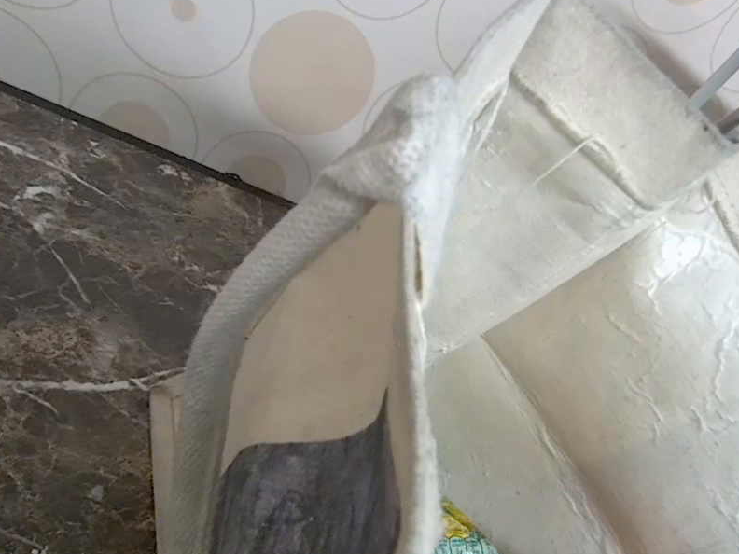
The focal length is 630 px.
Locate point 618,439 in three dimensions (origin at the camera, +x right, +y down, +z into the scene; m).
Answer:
(0.118, 0.073, 0.301)

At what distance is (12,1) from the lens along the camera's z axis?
444 millimetres

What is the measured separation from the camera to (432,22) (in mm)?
510

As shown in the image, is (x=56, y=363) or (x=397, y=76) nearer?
(x=56, y=363)

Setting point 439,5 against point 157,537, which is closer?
point 157,537

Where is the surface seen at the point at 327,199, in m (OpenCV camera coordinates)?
(-0.008, -0.013, 0.117)

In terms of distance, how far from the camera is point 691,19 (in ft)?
1.767

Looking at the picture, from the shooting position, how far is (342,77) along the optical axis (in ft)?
1.739

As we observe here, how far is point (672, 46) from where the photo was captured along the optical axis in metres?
0.556

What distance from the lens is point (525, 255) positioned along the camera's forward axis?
239mm

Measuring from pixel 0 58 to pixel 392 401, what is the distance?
0.500 meters

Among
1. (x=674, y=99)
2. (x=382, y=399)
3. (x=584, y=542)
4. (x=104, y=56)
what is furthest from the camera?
(x=104, y=56)

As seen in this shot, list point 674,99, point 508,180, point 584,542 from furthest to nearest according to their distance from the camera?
point 584,542, point 508,180, point 674,99

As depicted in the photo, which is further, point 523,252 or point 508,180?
point 523,252

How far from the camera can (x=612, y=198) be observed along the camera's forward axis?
21.2 cm

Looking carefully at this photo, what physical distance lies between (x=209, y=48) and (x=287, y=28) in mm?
63

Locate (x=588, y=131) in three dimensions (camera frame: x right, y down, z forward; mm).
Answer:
(68, -42, 198)

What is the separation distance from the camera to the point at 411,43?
51.9cm

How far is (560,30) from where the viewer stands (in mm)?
182

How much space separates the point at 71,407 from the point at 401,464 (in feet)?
0.992

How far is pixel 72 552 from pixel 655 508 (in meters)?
0.275

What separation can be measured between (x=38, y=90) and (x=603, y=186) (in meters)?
0.453

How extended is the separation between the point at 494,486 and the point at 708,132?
0.652 ft
